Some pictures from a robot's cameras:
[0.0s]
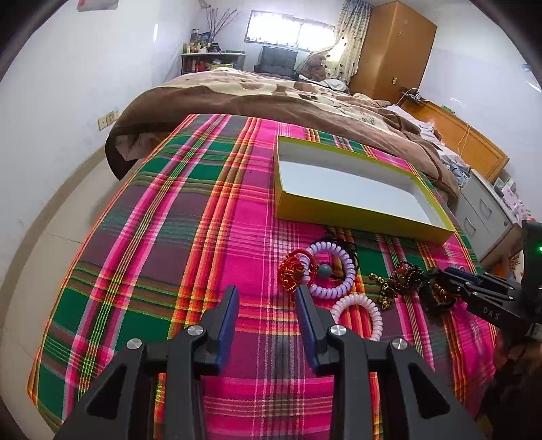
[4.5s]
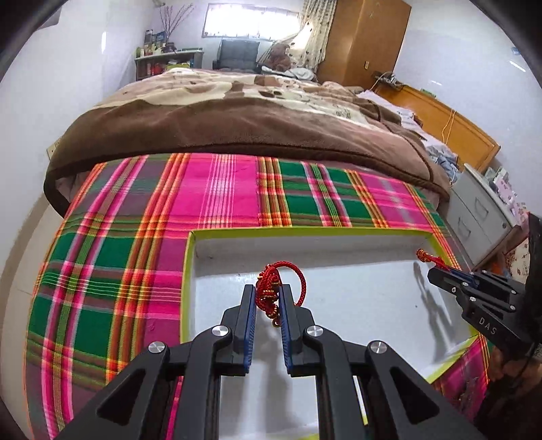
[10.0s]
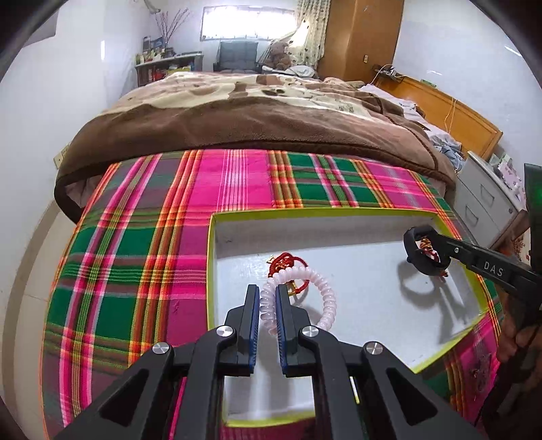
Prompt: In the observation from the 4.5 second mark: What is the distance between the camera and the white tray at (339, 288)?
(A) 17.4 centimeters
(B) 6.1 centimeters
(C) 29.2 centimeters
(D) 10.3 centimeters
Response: (A)

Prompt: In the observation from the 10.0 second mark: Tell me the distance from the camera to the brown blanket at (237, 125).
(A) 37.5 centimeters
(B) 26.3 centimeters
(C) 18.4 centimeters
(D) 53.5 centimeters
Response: (D)

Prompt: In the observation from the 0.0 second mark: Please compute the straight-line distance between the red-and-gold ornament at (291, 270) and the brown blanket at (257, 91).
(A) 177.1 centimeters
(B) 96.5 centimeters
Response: (B)

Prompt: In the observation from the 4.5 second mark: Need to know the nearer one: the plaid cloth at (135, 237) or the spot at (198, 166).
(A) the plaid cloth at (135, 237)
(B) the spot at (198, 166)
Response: (A)

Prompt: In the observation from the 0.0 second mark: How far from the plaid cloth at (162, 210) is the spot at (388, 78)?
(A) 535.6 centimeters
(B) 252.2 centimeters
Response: (B)

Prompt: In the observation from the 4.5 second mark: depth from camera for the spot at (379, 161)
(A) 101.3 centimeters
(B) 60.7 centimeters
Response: (B)

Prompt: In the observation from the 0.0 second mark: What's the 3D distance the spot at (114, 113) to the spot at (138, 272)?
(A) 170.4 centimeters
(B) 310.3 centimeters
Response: (A)

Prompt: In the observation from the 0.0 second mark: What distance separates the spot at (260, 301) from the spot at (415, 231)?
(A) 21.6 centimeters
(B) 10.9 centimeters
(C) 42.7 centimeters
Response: (A)

